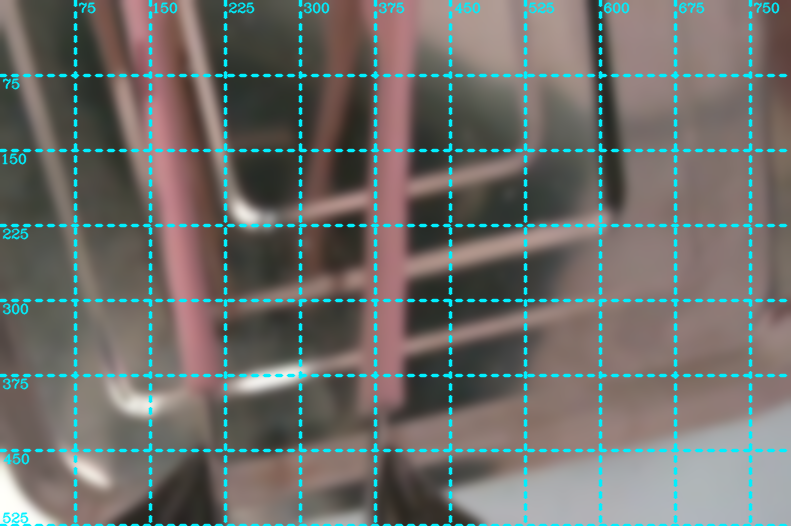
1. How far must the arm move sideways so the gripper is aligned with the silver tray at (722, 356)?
5.1 in right
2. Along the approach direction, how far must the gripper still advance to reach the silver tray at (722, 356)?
2.4 in
